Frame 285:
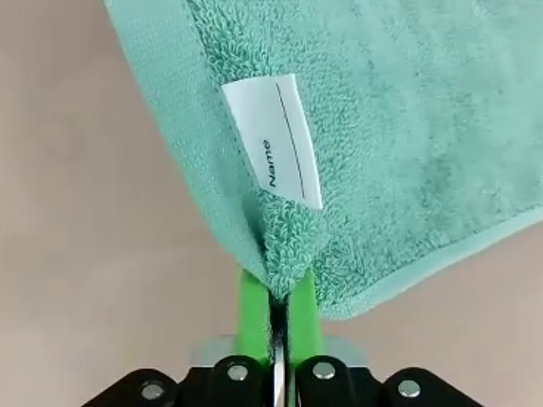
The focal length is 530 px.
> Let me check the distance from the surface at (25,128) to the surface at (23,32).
4.5 cm
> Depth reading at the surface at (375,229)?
24.8 cm
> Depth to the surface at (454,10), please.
22.2 cm
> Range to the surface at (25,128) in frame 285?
22.6 cm
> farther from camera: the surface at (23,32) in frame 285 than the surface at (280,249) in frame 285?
Yes
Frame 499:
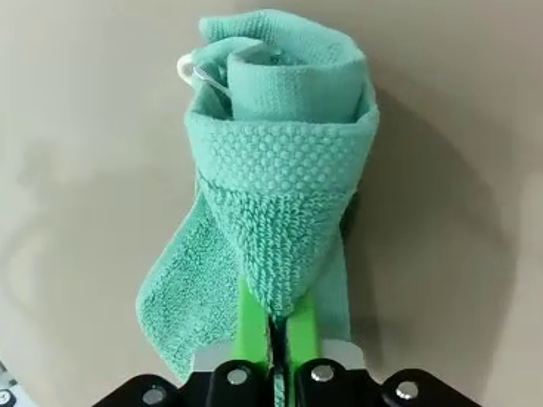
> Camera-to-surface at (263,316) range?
12.9 cm
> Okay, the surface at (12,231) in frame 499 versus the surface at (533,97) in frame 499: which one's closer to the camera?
The surface at (533,97) in frame 499
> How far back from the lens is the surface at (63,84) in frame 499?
41.5 cm
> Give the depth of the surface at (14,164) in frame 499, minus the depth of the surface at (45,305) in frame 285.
26.2 cm
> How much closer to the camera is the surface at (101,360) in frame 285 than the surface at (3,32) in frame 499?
22.0 cm
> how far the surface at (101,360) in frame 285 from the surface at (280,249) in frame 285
18.7 cm
